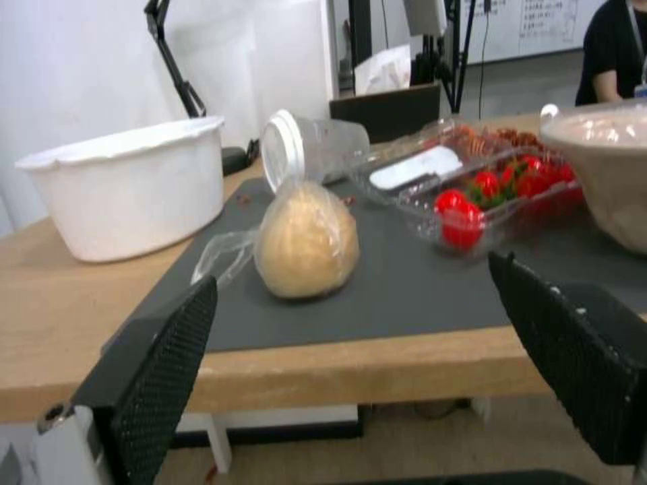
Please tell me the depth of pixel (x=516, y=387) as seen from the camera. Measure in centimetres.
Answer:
about 18.4 centimetres
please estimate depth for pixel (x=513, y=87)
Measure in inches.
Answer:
about 97.8 inches
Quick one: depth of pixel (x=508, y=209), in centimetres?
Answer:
about 25.4 centimetres
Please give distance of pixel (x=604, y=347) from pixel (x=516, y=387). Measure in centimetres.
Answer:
about 13.0 centimetres
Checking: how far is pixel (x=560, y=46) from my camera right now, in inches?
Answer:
about 88.9 inches
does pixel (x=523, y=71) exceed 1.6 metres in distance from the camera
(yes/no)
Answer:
yes
